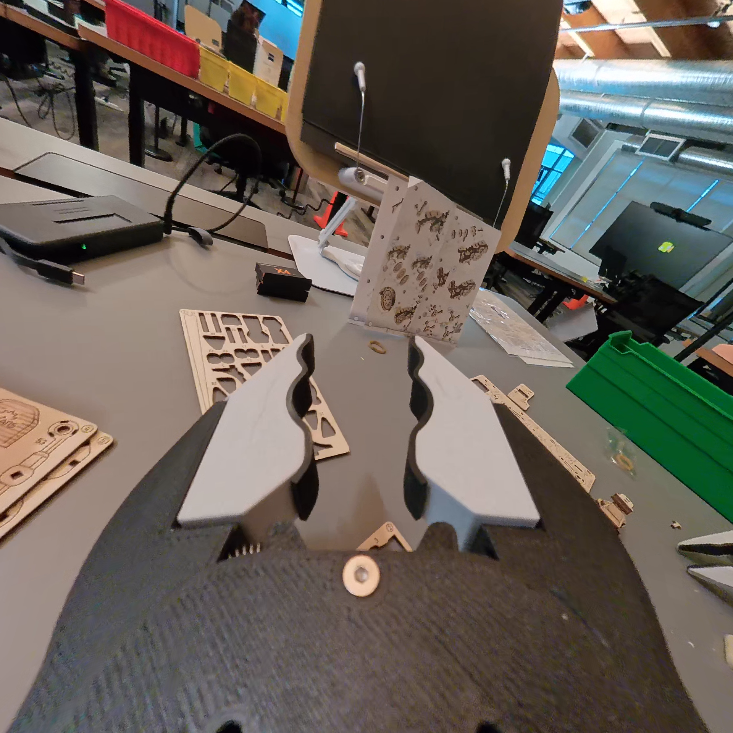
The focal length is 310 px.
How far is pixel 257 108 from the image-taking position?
51.35 inches

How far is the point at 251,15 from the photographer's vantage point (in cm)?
317.2

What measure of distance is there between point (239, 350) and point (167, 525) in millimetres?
212

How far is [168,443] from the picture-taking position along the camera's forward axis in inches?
6.97

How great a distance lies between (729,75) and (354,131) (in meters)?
5.891

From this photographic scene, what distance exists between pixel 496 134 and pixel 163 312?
1.396ft

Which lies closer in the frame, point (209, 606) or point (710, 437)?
point (209, 606)

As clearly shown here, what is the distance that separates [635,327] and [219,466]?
3.663 meters

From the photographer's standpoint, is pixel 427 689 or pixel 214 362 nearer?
pixel 427 689

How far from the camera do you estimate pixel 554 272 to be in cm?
235.3

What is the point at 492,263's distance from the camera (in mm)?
3897

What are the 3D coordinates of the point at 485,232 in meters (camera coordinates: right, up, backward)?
(0.153, 0.173, -0.397)

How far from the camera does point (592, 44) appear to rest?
4359 millimetres

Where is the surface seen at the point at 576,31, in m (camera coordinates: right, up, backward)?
(2.918, 4.652, -4.270)

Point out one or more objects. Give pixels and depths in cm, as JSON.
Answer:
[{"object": "grey table", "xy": [119, 357], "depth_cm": 20.7}, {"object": "punched-out wooden sheet", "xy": [238, 357], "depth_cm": 25.2}, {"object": "instruction sheet", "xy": [428, 273], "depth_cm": 38.0}]

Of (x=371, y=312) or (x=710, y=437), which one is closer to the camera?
(x=371, y=312)

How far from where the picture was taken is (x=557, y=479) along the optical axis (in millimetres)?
71

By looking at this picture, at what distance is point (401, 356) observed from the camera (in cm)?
36.5
